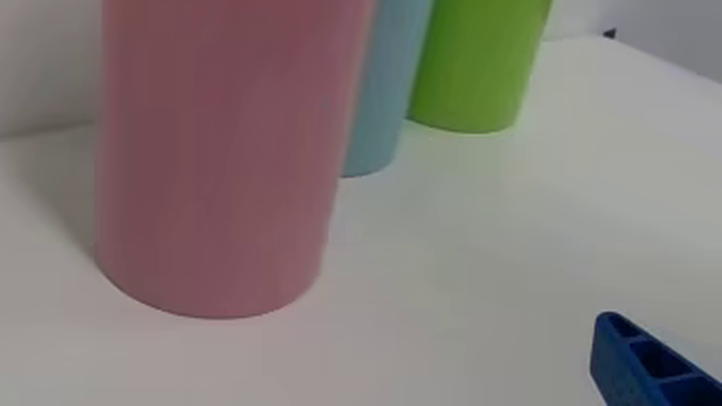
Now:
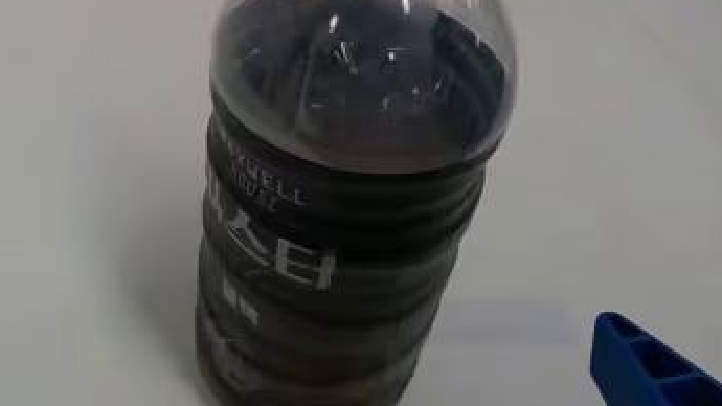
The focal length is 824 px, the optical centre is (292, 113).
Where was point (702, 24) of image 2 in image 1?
[570, 376]
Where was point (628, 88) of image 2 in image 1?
out of view
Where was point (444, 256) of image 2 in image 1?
out of view
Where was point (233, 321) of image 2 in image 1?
out of view
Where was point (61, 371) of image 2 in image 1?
out of view
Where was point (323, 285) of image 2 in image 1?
out of view
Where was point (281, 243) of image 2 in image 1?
out of view
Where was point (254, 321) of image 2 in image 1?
out of view
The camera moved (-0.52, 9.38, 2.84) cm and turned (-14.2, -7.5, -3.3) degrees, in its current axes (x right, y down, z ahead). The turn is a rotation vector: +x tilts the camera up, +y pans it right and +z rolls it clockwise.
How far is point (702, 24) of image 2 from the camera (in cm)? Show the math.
Same point in image 1: (570, 376)
Lens distortion: small
Corrected for the turn = (570, 376) rotated by (14.2, 7.5, 3.3) degrees = (669, 190)
Parallax in y = 190 - 24 = 166 px
Pixels from centre = 190 - 113 = 77 px
Depth = (focal length · move down - pixels from centre · move ahead) / parallax = (824 · 9.38 - 77 · 2.84) / 166 = (7729.12 - 218.68) / 166 = 7510.44 / 166 = 45.2 cm
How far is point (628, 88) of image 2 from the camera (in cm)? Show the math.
Same point in image 1: out of view, so can't triangulate
Depth by eye ≈ 39.3 cm
